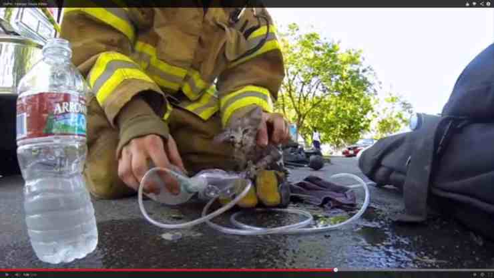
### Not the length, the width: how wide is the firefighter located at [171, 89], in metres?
about 0.537 m

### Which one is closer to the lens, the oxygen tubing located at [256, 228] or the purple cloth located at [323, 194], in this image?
the oxygen tubing

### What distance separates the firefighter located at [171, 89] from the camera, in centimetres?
about 114.8 cm

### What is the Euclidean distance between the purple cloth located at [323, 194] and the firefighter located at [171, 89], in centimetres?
about 52.2 cm

